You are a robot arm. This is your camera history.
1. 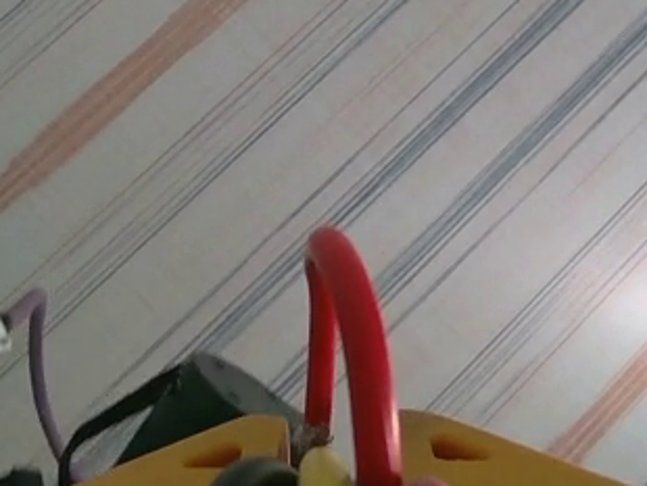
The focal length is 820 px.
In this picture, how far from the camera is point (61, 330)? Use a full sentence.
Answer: The distance between the camera and point (61, 330) comes out to 0.733 m.
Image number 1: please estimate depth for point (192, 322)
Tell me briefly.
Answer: From the lens, point (192, 322) is about 0.744 m away.
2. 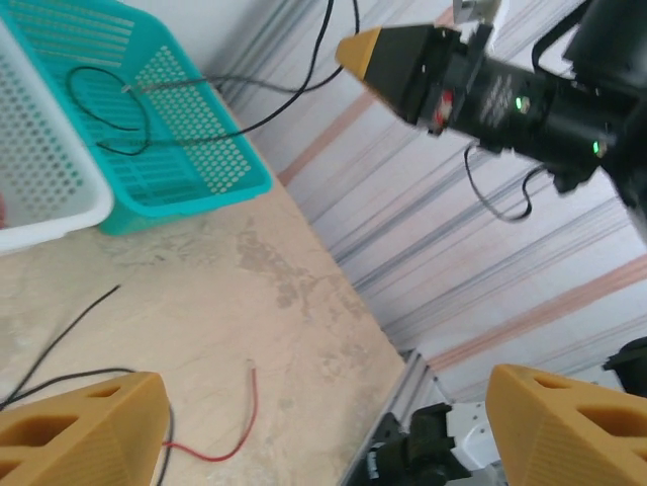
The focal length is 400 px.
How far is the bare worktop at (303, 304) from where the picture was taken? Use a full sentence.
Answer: From the lens, the bare worktop at (303, 304) is about 0.668 m away.
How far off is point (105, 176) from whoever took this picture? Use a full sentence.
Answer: The distance between the camera and point (105, 176) comes out to 0.391 m.
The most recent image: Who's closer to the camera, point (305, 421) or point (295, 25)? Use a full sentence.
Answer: Out of point (305, 421) and point (295, 25), closest to the camera is point (305, 421).
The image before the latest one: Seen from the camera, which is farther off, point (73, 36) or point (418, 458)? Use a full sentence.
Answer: Between point (73, 36) and point (418, 458), the one lying at greater depth is point (73, 36).
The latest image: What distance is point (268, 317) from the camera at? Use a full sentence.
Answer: Relative to the camera, point (268, 317) sits at a depth of 0.593 m.
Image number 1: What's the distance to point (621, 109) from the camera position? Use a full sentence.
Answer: As far as I can tell, point (621, 109) is 0.776 m from the camera.
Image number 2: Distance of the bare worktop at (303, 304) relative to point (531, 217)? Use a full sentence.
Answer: Measured point to point, point (531, 217) and the bare worktop at (303, 304) are 0.430 m apart.
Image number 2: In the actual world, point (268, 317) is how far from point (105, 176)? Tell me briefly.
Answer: From point (268, 317) to point (105, 176) it is 0.303 m.
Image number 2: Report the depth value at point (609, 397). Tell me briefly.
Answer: Point (609, 397) has a depth from the camera of 0.072 m.
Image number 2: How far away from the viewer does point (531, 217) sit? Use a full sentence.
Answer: From where the picture was taken, point (531, 217) is about 0.695 m away.
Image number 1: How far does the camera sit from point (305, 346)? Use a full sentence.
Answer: Relative to the camera, point (305, 346) sits at a depth of 0.753 m.
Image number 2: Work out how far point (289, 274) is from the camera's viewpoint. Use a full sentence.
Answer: Relative to the camera, point (289, 274) sits at a depth of 0.685 m.
